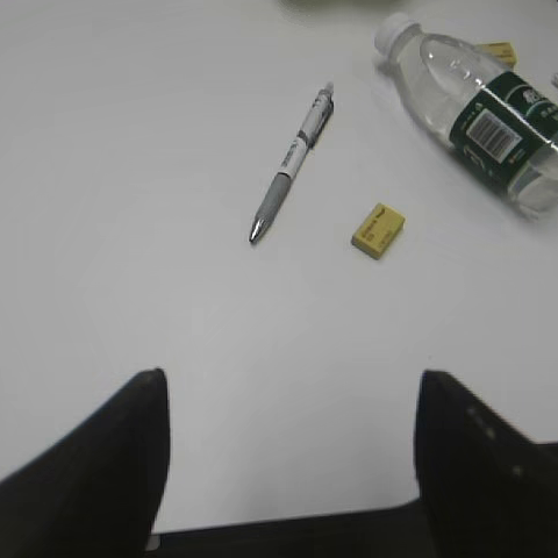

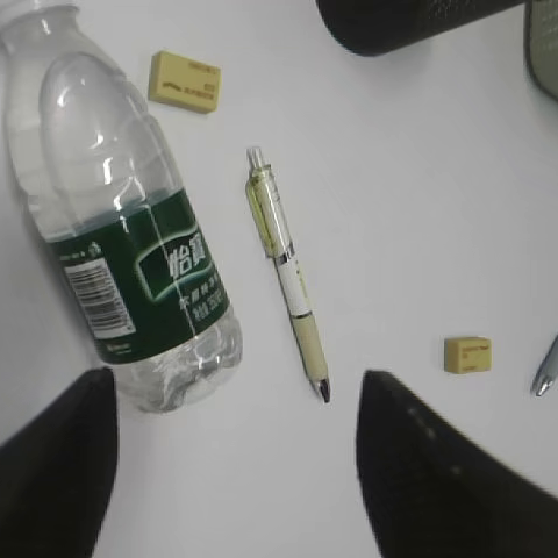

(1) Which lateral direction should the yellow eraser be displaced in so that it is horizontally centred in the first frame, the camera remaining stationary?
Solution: left
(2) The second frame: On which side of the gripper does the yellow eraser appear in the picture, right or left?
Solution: left
